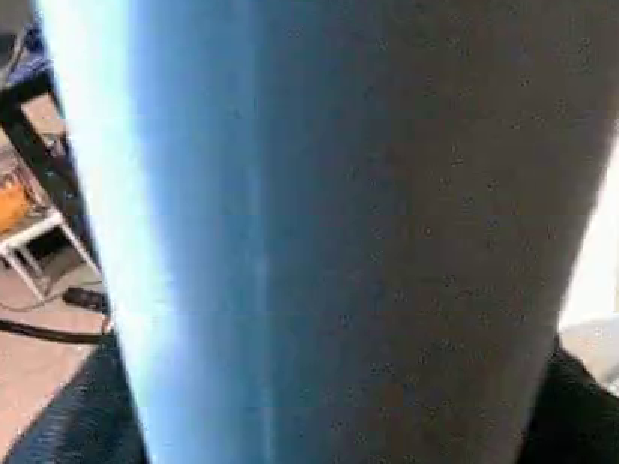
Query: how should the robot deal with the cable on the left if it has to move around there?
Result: steer clear so it doesn't snag
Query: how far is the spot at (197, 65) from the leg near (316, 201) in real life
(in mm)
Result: approx 12 mm
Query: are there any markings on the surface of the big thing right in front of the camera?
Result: it's mostly plain and smooth looking, with a thin pale line running down it.
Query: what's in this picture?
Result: a big, shiny blue-grey to brownish object fills most of the view up close, with a black cable, a small white stand or table with something orange on it, and some dark blurry shapes around the edges.
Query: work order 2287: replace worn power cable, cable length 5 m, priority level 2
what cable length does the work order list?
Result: 5 m
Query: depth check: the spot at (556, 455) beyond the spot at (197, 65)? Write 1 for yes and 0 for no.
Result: 1
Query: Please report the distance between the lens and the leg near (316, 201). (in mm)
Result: That's 43 mm.
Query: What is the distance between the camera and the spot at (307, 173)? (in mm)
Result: The spot at (307, 173) sits about 42 mm away.
